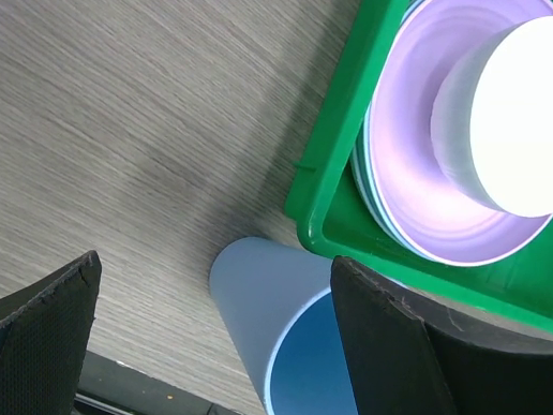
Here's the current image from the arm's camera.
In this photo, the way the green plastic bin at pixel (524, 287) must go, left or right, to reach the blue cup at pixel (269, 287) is left.
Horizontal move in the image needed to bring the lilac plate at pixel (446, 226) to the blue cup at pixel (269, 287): left.
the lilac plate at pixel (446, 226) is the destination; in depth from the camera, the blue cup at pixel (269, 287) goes farther
